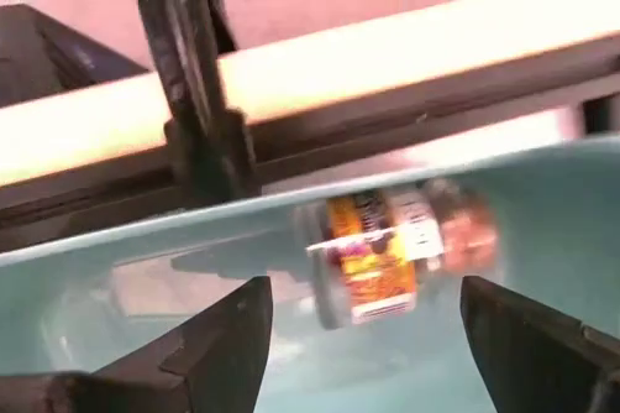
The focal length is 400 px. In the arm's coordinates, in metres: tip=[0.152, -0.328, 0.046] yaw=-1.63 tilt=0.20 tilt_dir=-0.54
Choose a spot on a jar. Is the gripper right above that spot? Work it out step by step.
Jar: pixel (399, 251)
Where the gripper would land: (366, 282)
Gap right in the picture ~ 0.010 m
Gap up in the picture ~ 0.009 m
Picture right, in the arm's axes = (cos(yaw), sin(yaw)) = (cos(-1.63), sin(-1.63)) = (-0.059, -0.998)
Picture up, in the arm's axes = (-sin(yaw), cos(yaw)) = (0.998, -0.059)
Move = gap right * picture right + gap up * picture up = 0.010 * (-0.059, -0.998) + 0.009 * (0.998, -0.059) = (0.008, -0.011) m
Goal = tip + move = (0.152, -0.328) + (0.008, -0.011) = (0.160, -0.339) m
Distance to move = sqrt(0.008**2 + (-0.011)**2) = 0.014 m
Lined up (within 0.02 m)? 0.014 < 0.02, so yes
